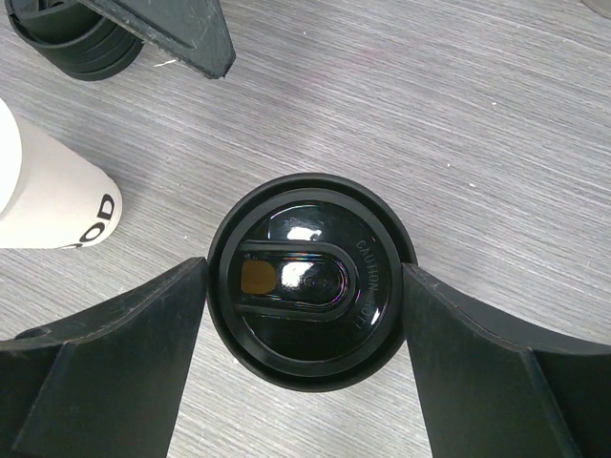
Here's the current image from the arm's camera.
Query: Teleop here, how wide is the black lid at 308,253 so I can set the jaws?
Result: Approximately 76 millimeters
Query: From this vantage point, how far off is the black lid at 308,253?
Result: Approximately 143 millimeters
